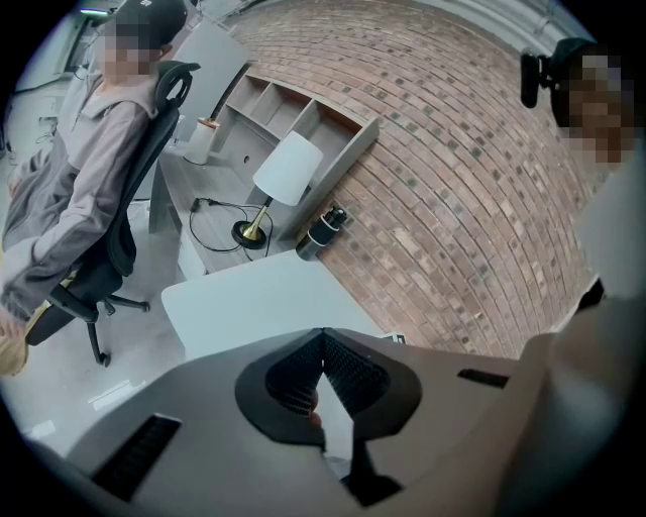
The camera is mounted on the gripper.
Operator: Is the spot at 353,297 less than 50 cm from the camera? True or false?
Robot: false
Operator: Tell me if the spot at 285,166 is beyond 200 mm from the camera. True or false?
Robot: true
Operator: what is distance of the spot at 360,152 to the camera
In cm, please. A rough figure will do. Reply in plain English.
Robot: The estimated depth of the spot at 360,152 from the camera is 53 cm.
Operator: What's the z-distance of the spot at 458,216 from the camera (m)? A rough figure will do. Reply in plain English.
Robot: The range from the camera to the spot at 458,216 is 0.46 m.
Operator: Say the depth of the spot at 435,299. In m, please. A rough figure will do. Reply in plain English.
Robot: The depth of the spot at 435,299 is 0.55 m.
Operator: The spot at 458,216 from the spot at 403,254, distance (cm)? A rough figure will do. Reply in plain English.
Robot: As the crow flies, the spot at 458,216 to the spot at 403,254 is 27 cm.
